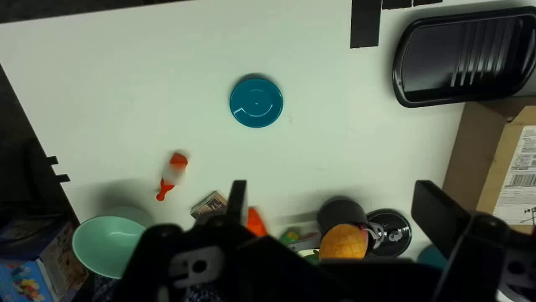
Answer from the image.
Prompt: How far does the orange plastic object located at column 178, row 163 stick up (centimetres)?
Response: 2.0 cm

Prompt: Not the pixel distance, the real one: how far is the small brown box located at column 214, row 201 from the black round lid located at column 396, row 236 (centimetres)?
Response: 43.8 cm

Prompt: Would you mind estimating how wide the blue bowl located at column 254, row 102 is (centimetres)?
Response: 9.8 cm

